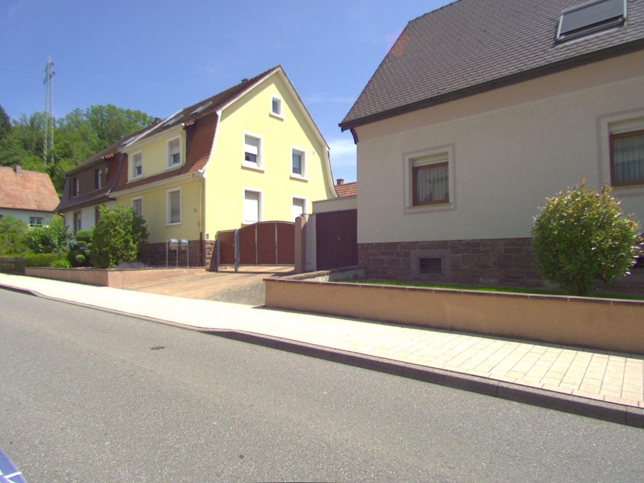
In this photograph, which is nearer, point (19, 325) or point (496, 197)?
point (19, 325)

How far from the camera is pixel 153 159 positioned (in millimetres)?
19717

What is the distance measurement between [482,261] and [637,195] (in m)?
3.08

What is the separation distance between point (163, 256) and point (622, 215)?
17.5 metres

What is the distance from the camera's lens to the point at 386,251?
11.4 m

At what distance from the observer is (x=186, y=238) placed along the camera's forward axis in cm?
1765

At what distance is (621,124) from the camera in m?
8.38

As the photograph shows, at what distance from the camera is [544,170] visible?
900 centimetres

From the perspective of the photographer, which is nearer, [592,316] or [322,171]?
[592,316]

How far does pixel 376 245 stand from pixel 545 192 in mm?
4297

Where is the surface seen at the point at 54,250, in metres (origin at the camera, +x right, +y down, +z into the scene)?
(-13.75, 0.45, 19.84)

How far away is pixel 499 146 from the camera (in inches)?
375

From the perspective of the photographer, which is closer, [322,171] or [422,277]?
[422,277]

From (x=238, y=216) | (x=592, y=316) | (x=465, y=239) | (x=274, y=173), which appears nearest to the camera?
(x=592, y=316)

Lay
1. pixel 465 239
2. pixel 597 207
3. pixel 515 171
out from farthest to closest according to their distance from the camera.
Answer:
pixel 465 239, pixel 515 171, pixel 597 207

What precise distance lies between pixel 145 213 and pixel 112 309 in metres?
11.9

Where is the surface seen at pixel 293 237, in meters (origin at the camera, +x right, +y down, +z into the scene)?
(-1.04, -0.14, 14.37)

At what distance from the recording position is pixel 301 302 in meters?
8.24

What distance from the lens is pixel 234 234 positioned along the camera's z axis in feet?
54.4

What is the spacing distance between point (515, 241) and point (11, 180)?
2330 inches

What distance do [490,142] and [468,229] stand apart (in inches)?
80.9

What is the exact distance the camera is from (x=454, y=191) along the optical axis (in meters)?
10.2

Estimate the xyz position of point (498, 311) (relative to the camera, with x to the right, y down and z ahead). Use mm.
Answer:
(2535, 982, 5967)
